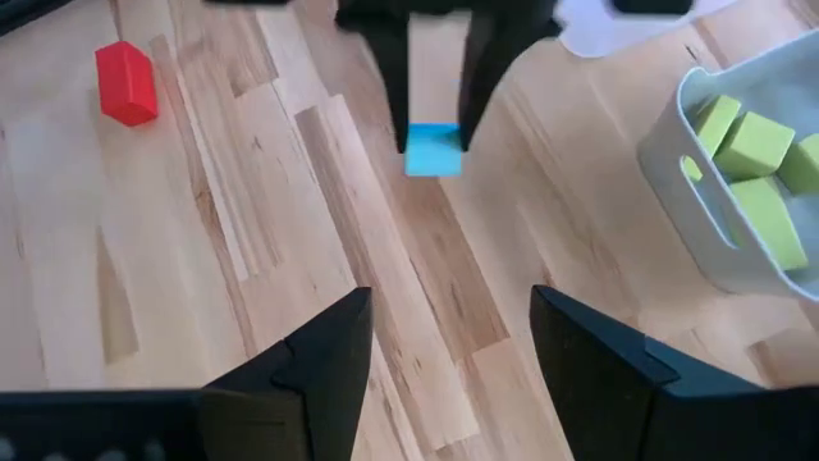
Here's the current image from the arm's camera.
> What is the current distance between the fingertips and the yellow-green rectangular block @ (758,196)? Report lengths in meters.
The gap is 0.267 m.
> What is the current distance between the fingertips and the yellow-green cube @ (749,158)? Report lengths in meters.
The gap is 0.259 m.
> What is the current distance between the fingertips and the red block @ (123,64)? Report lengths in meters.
The gap is 0.384 m.
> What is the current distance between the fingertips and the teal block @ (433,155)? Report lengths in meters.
The gap is 0.126 m.
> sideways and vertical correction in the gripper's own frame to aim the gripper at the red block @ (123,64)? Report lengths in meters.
Move 0.259 m left and 0.066 m up.
